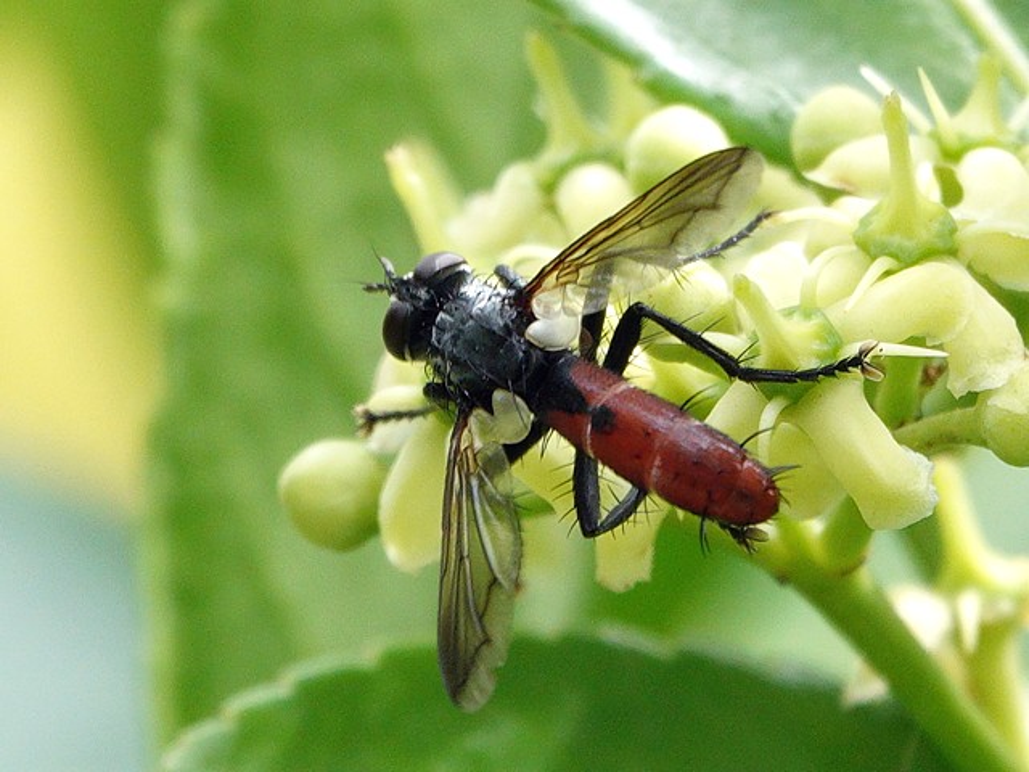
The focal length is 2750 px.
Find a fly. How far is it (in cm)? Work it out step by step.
Pixel: (573, 394)
Edges: (442, 679), (713, 153)
Size in the image = √((713 - 442)² + (679 - 153)²) = 592 px
Real size ≈ 1.3 cm
Distance = focal length · real size / size in the image = 2750 · 1.3 / 592 = 6.0 cm
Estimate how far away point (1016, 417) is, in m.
0.053
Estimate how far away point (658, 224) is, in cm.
5.9
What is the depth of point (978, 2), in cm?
6.4
